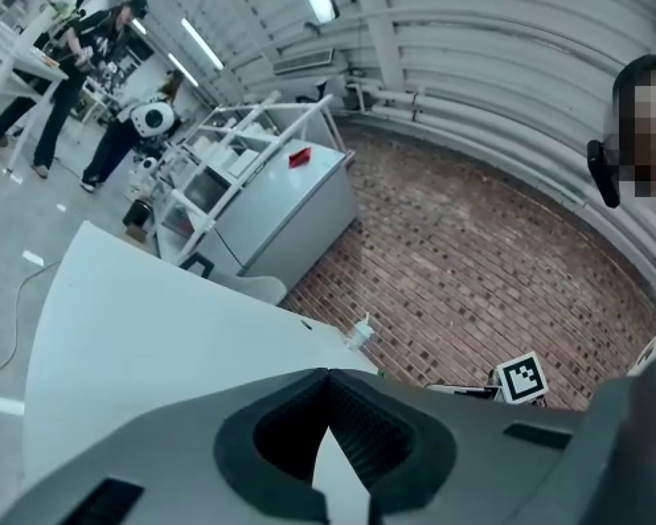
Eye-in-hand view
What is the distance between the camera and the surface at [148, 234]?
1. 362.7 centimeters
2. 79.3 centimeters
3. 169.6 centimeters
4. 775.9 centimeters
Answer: 3
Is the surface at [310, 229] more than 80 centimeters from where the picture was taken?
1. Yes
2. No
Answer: 1
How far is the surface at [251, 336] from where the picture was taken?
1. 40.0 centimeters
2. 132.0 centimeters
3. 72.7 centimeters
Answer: 1
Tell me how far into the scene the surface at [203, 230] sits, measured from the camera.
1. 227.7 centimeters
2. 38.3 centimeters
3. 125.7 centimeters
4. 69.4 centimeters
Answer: 3
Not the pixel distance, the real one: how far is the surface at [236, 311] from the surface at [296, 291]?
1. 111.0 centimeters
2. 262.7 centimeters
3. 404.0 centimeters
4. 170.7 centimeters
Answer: 1
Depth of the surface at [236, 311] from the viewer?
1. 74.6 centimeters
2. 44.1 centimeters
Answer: 2
